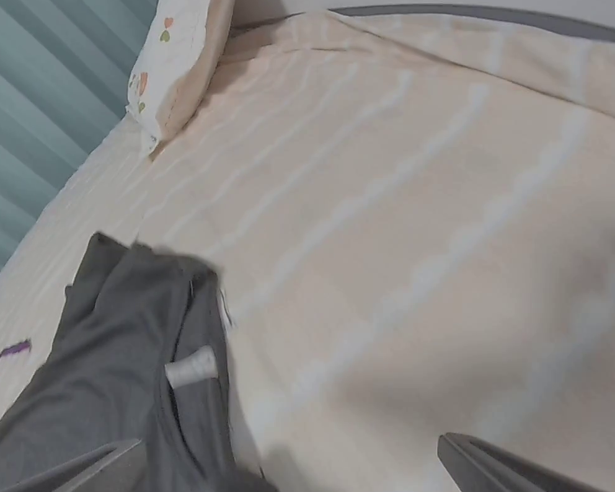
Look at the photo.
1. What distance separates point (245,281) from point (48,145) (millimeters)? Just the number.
1498
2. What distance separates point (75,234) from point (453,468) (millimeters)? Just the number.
677
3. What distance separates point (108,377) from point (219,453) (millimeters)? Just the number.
157
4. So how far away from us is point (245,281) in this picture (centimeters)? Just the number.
22.9
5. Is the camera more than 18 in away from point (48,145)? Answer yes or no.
Yes
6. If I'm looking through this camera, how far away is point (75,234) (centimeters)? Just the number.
53.1
